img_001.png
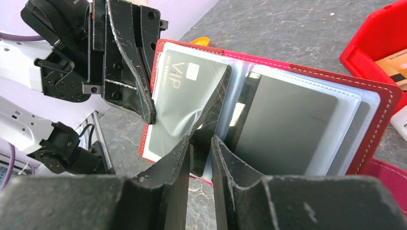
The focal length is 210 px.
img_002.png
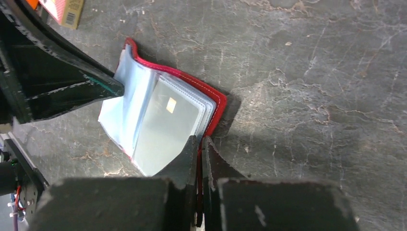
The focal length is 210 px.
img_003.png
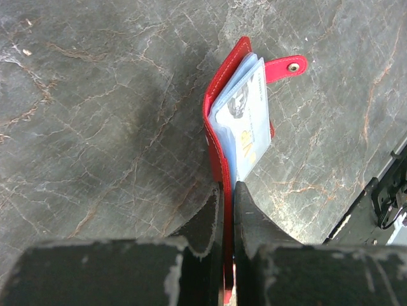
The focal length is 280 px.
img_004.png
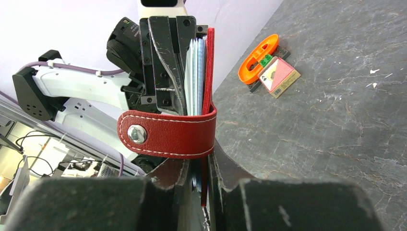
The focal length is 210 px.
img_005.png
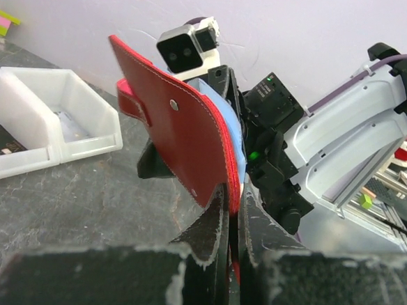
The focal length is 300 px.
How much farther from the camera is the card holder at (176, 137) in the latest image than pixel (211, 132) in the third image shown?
3.6 centimeters
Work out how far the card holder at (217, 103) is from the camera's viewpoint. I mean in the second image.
around 15.1 centimeters
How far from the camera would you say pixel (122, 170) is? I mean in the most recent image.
around 56.5 centimeters
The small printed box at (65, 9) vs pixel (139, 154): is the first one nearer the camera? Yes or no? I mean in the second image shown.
no
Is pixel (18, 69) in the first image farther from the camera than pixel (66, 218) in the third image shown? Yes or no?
yes
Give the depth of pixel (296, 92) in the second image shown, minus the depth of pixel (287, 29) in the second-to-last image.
-43.2 centimeters
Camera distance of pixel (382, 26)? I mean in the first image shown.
around 25.9 centimeters
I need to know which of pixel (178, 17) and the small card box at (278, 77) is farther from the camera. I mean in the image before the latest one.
the small card box at (278, 77)
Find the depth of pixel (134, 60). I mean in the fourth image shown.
around 30.9 centimeters
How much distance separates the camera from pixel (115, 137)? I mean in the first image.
around 57.4 centimeters
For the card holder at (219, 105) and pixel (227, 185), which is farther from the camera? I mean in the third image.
the card holder at (219, 105)
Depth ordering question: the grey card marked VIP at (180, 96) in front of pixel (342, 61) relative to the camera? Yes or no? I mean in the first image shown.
yes
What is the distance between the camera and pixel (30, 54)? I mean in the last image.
around 75.4 centimeters
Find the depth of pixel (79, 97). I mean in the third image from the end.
around 17.4 centimeters
